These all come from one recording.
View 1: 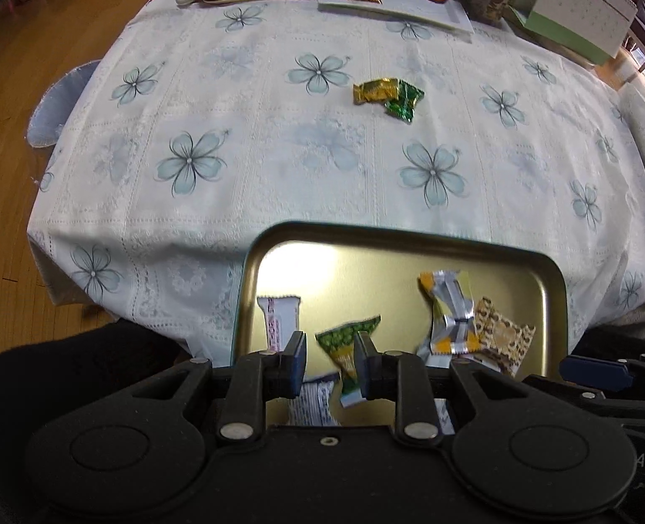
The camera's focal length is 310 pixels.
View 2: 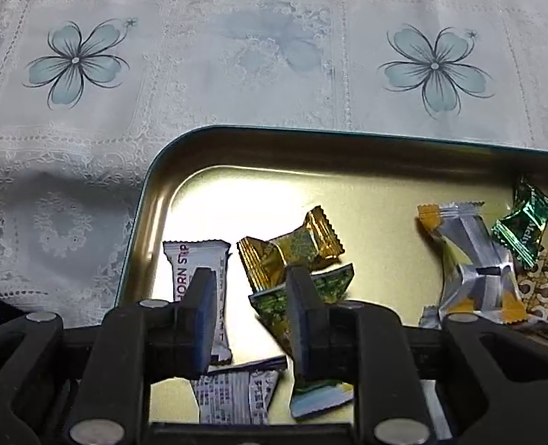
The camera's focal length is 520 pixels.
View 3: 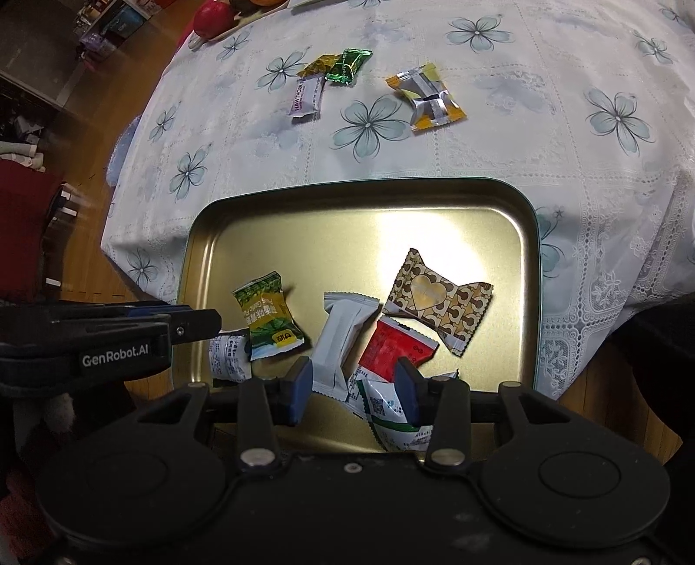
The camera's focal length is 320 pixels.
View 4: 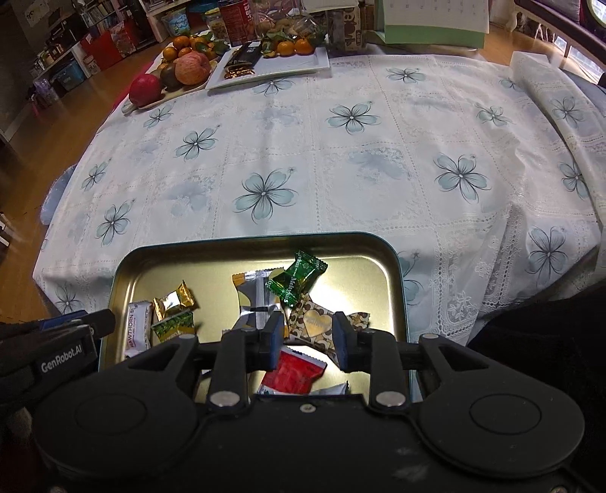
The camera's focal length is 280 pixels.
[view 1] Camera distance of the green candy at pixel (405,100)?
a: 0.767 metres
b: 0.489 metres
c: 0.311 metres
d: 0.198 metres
c
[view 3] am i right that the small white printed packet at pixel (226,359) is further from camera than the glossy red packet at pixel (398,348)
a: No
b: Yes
b
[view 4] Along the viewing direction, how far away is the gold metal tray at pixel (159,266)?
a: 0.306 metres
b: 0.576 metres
a
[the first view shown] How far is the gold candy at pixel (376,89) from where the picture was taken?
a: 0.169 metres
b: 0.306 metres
b
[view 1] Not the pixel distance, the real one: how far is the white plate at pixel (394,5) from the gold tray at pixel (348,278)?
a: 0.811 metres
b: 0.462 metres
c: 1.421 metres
b
